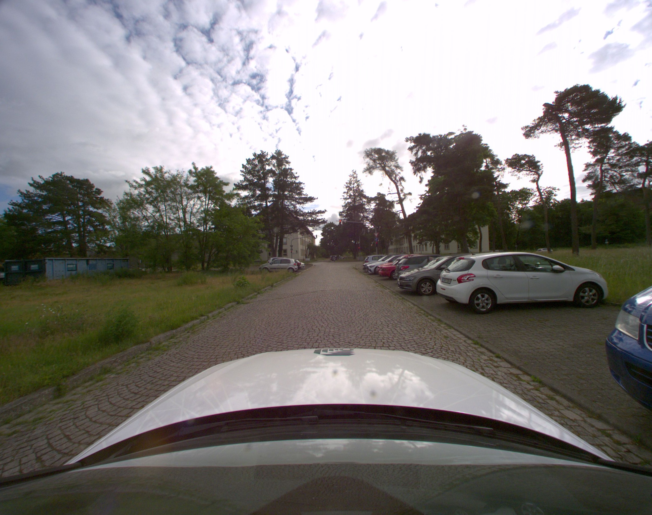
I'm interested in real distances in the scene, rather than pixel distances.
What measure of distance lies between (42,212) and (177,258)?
41.0m

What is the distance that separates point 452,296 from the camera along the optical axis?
6.42 meters

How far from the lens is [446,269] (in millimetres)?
6966

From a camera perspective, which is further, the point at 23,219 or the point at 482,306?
the point at 23,219

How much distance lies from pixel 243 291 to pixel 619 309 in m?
10.5

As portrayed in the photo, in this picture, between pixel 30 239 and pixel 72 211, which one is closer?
pixel 30 239

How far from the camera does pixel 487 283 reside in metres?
6.10

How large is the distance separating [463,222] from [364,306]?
19772mm

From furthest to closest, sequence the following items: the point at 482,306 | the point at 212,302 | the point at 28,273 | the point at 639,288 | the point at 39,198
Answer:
the point at 39,198
the point at 28,273
the point at 212,302
the point at 482,306
the point at 639,288

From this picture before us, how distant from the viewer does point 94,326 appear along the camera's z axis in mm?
5176

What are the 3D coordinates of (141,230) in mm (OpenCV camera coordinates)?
(-17402, -2297, 22495)

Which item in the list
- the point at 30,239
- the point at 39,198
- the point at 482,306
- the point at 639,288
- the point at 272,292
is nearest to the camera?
the point at 639,288

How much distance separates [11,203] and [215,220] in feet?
152

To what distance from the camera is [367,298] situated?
8403 mm

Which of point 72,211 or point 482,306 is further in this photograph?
point 72,211

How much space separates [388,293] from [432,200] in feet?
64.8

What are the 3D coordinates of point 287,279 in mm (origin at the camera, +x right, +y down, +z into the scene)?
(-3178, 1699, 18156)

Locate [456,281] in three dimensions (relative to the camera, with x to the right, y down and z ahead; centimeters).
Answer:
(332, 66, 641)

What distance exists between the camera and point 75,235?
144 ft

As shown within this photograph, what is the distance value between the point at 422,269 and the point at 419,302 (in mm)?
1875

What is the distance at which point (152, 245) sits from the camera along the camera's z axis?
21805 millimetres

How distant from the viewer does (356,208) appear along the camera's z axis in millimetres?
63566

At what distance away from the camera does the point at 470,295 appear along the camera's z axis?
612cm
